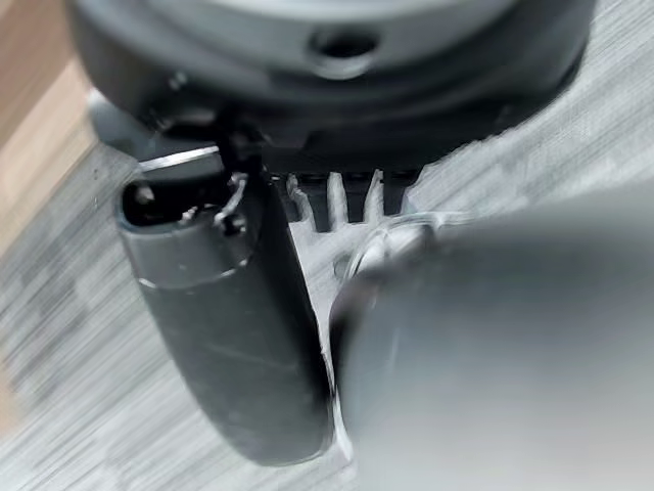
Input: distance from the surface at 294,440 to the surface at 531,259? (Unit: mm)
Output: 69 mm
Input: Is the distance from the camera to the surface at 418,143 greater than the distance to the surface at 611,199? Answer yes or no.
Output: no
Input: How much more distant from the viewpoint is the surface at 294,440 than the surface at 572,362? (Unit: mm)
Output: 34 mm
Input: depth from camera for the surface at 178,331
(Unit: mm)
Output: 66 mm
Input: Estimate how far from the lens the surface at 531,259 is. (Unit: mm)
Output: 61 mm
